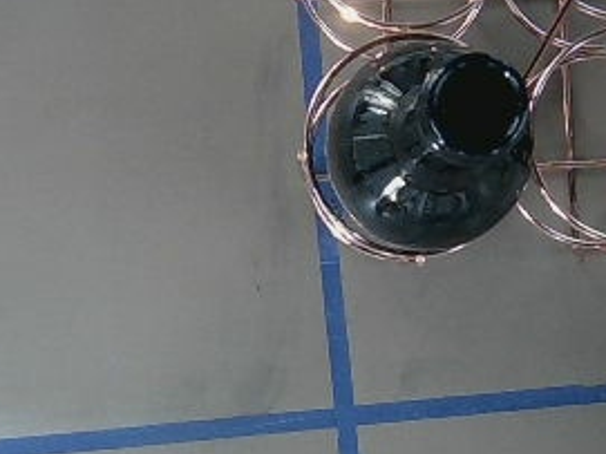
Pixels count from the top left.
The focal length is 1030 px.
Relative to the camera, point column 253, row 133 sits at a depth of 0.516 metres.
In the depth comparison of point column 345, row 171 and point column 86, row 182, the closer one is point column 345, row 171.
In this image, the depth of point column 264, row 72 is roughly 0.517 metres.
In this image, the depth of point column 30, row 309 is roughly 0.513 metres.
